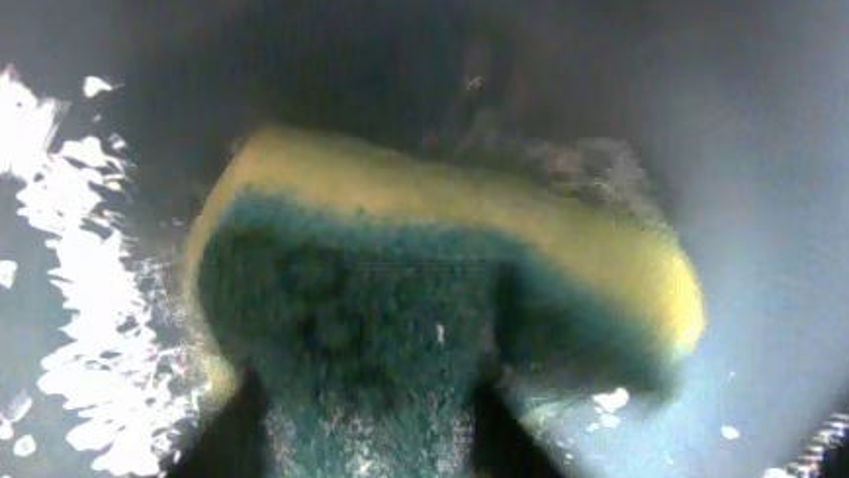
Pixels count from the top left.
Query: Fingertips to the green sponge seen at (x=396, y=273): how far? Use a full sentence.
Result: The straight-line distance between the gripper tips and the green sponge is 0.028 m.
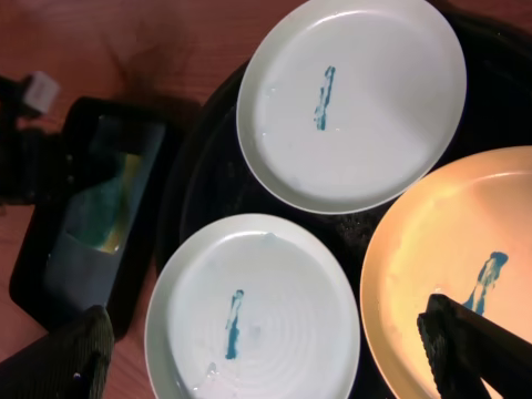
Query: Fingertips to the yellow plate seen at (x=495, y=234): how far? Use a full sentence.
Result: The straight-line distance between the gripper tips and the yellow plate is 0.204 m.
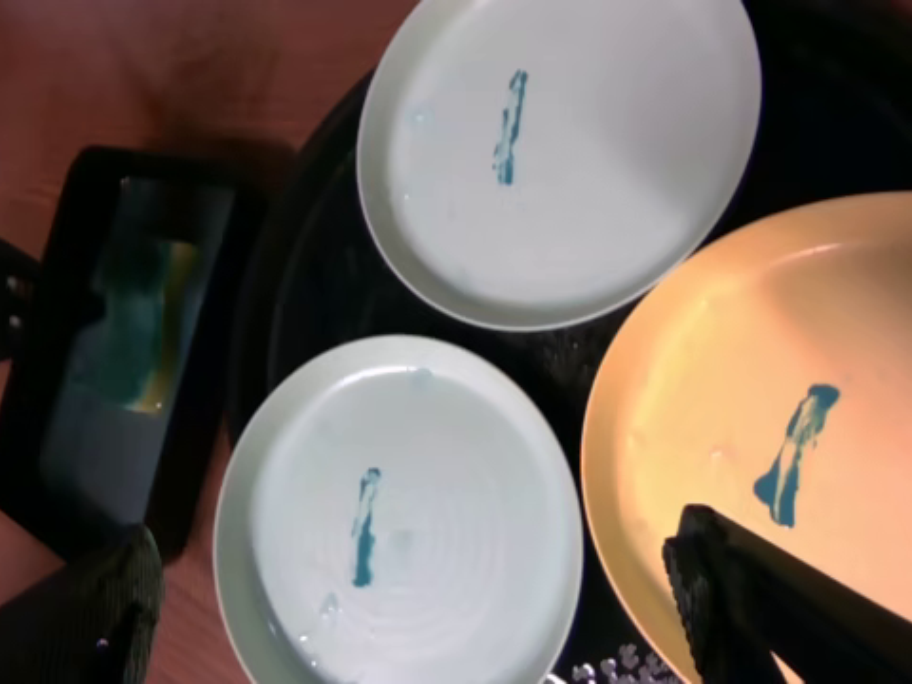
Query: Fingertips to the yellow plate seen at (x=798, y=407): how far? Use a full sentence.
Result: The straight-line distance between the gripper tips and the yellow plate is 0.196 m.
